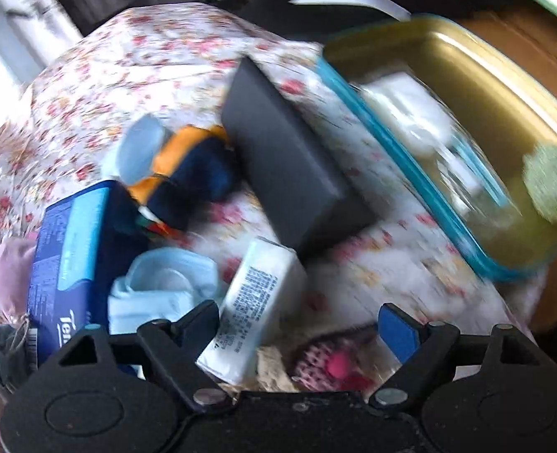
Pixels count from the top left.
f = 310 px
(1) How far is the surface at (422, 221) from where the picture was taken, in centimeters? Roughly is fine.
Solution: About 20 centimeters
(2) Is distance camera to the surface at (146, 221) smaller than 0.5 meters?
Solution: Yes
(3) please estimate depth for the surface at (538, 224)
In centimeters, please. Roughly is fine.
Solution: About 18 centimeters
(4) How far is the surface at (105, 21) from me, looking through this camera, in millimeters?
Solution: About 588 millimeters
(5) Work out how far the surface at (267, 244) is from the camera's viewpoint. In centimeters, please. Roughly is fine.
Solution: About 15 centimeters
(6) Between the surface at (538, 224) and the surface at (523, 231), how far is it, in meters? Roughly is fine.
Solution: About 0.02 meters
